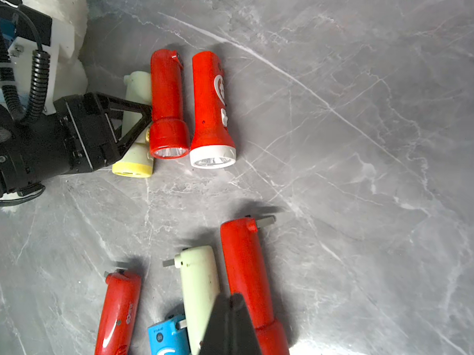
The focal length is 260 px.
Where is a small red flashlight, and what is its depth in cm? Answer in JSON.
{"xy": [169, 136], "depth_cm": 28.4}
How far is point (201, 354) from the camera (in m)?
0.07
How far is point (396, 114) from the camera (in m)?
0.23
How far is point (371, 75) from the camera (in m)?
0.25
